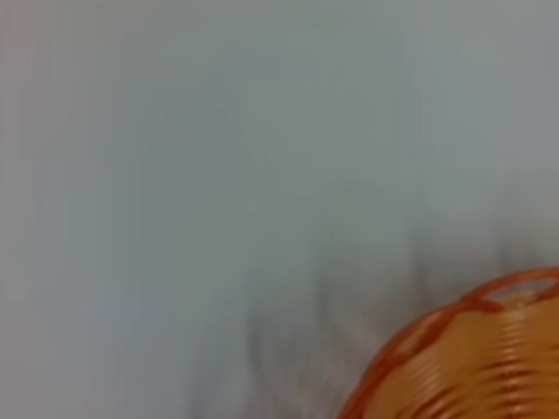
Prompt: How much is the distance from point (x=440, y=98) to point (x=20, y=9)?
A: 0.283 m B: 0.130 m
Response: B: 0.130 m

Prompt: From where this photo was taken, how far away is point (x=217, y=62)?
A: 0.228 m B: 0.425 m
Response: A: 0.228 m

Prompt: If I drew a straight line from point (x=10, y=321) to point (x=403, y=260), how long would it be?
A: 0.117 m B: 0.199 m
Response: A: 0.117 m

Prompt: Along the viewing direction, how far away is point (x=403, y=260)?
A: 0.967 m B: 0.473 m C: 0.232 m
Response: C: 0.232 m

